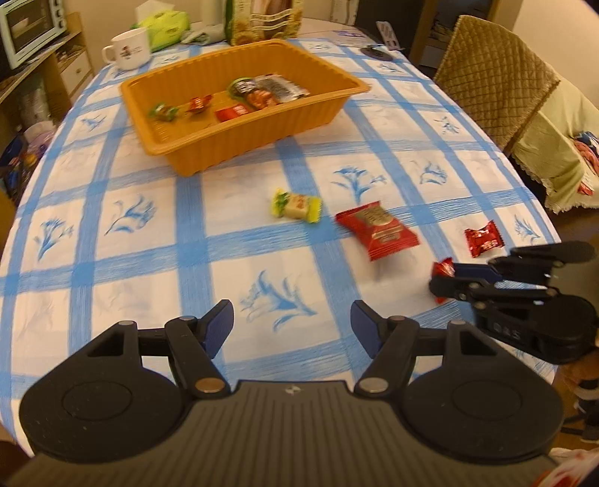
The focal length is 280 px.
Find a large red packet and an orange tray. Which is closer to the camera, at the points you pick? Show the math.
Large red packet: pixel (378, 229), depth ≈ 22.0 cm
Orange tray: pixel (254, 144), depth ≈ 30.4 cm
Depths: 22.0 < 30.4
Closer to the camera: large red packet
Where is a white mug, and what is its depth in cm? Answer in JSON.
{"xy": [127, 51], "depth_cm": 40.9}
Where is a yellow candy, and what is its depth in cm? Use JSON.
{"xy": [295, 205], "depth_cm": 25.8}
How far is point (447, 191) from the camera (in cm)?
30.8
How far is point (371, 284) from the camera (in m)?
0.233
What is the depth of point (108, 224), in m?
0.243
